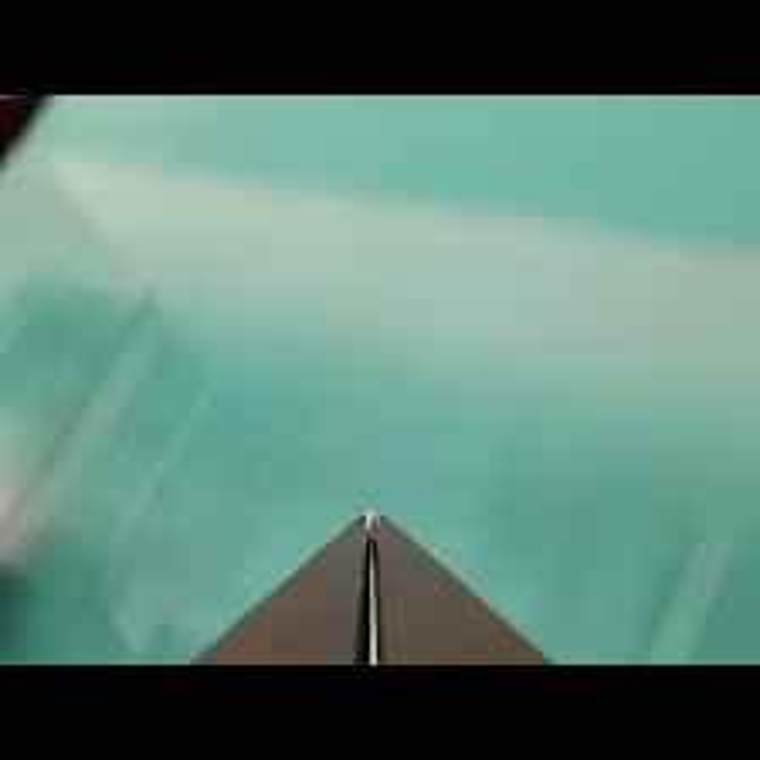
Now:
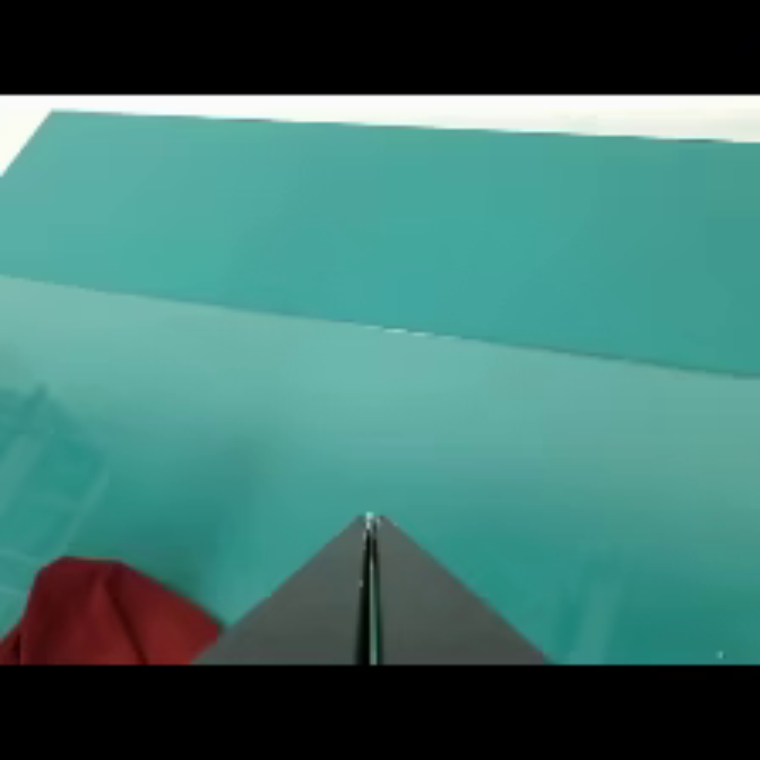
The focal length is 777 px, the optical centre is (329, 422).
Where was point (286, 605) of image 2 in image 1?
on the gripper
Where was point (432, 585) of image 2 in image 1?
on the gripper
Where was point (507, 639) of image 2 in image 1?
on the gripper
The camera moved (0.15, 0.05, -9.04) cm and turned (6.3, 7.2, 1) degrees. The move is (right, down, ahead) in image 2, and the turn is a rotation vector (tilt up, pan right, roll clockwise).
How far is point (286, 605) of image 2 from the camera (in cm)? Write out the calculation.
Same point in image 1: it moves with the camera, so can't triangulate
Depth ≈ 11.9 cm
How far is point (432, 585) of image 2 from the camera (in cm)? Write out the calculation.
Same point in image 1: it moves with the camera, so can't triangulate
Depth ≈ 13.0 cm
